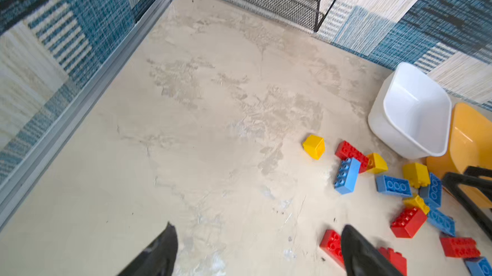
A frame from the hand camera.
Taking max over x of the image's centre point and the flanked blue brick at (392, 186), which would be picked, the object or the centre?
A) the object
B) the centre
A) the object

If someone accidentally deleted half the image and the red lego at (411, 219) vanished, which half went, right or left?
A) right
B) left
A) right

